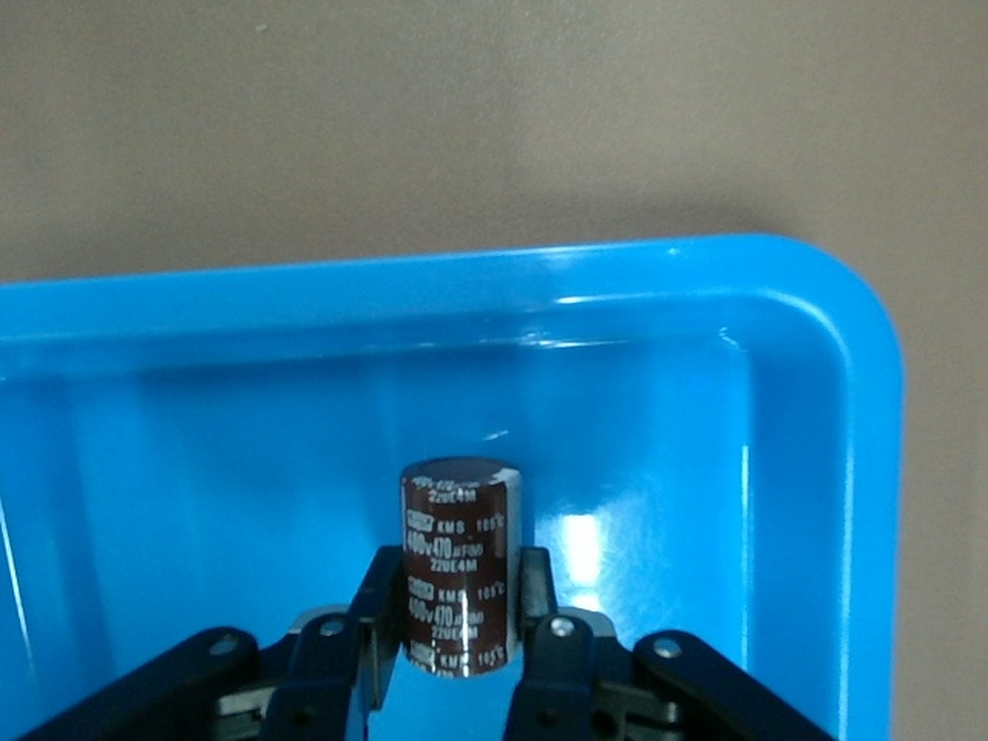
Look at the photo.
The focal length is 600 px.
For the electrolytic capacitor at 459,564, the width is 27 mm.
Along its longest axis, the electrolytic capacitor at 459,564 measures 51 mm.
